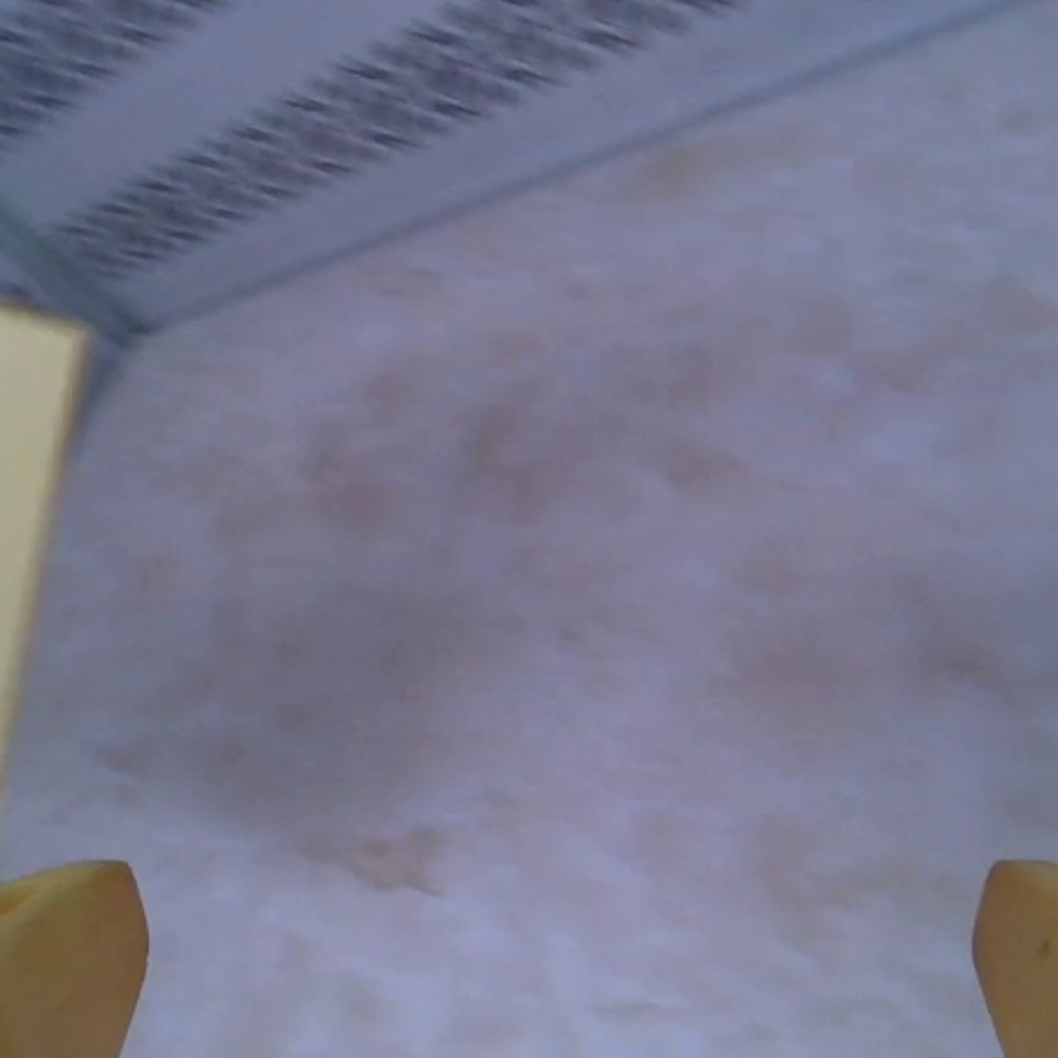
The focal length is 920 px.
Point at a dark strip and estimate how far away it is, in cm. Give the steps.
Pixel: (459, 66)
Edges: (370, 51), (413, 149)
Span in the image = √((413 - 370)² + (149 - 51)²) = 107 px
Actual span ≈ 6.8 cm
Depth = focal length · actual span / span in the image = 920 · 6.8 / 107 = 58.5 cm
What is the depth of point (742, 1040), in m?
0.259
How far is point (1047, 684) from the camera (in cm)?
26.7
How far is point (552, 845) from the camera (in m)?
0.327
